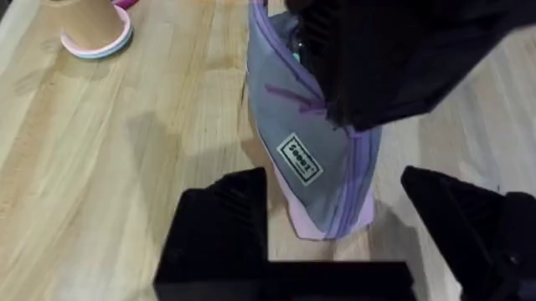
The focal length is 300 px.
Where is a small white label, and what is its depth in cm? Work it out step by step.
Position in the image: (307, 170)
Endpoints: (284, 140), (315, 179)
Apparent span = sqrt((315 - 284)^2 + (179 - 140)^2) = 50 px
True span ≈ 4.0 cm
Distance from the camera = focal length * true span / apparent span = 300 * 4.0 / 50 = 24.0 cm
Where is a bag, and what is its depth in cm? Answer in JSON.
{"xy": [322, 155], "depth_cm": 22.3}
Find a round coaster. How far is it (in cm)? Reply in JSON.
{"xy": [85, 53], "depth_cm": 33.8}
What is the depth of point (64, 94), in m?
0.33
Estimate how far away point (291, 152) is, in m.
0.24
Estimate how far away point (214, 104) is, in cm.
32.4
